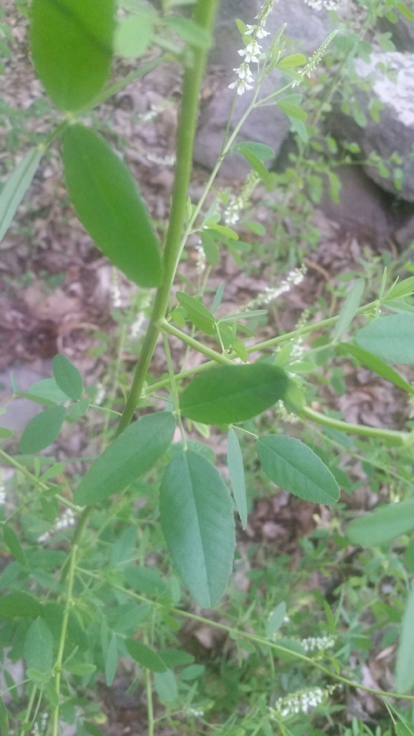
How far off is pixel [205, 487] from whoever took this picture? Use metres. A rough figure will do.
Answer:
Depth: 0.18 m.
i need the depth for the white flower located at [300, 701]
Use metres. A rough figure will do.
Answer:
Its depth is about 0.32 m.
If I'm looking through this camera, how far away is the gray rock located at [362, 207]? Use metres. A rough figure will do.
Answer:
Depth: 0.71 m.
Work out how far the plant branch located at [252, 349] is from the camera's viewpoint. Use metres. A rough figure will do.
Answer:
I'd say 0.20 m.
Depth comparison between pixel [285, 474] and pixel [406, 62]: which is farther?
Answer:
Pixel [406, 62] is further.
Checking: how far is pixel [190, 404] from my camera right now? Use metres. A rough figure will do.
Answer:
It's 0.18 m away.
